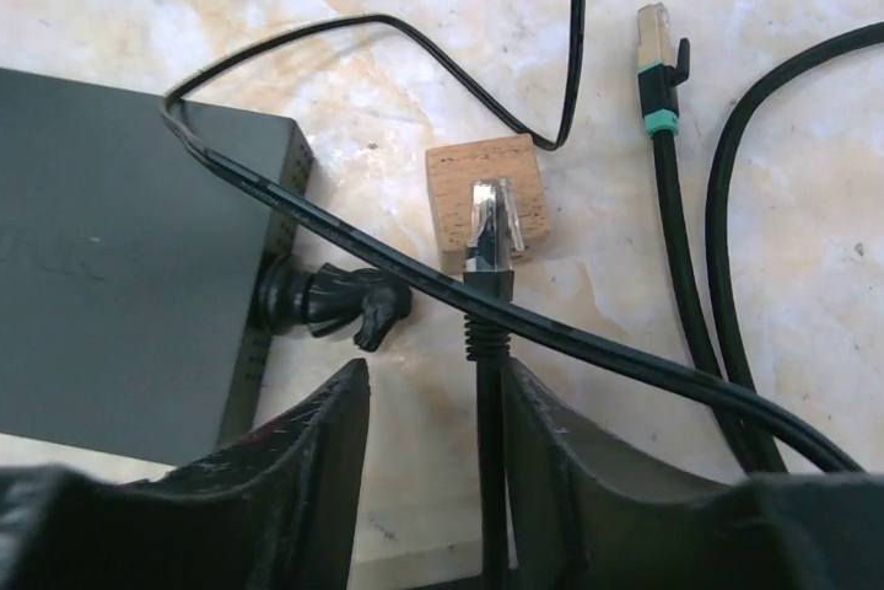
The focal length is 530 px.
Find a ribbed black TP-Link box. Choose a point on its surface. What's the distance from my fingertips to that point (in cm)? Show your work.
Where the fingertips would meet: at (434, 372), depth: about 14.9 cm
Ribbed black TP-Link box: at (98, 248), depth: about 14.5 cm
Ahead = object depth - fingertip depth = 14.5 - 14.9 = -0.4 cm
Right of the fingertips: about -9.2 cm
Down from the fingertips: about -3.4 cm
Total distance = sqrt(ahead^2 + right^2 + down^2) = sqrt((-0.4)^2 + (-9.2)^2 + (-3.4)^2) = 9.8 cm
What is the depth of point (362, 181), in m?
0.175
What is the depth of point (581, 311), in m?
0.169
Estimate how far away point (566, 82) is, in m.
0.181
